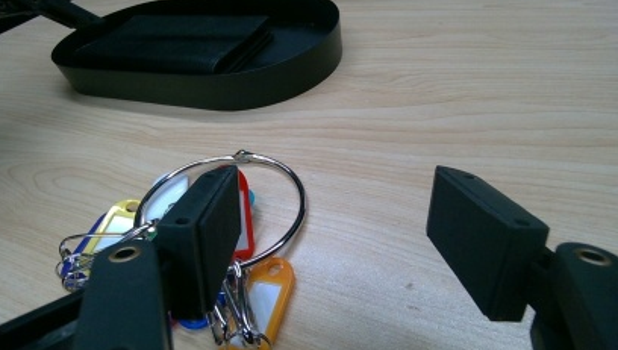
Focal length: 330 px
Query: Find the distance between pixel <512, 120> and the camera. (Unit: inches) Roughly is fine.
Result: approximately 8 inches
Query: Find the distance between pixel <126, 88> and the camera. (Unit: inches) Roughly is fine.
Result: approximately 11 inches
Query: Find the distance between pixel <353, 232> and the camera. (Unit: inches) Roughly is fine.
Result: approximately 6 inches
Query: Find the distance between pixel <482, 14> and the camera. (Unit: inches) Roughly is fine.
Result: approximately 12 inches
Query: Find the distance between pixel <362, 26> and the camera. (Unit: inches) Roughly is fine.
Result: approximately 12 inches
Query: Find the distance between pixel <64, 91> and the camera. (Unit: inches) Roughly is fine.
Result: approximately 12 inches
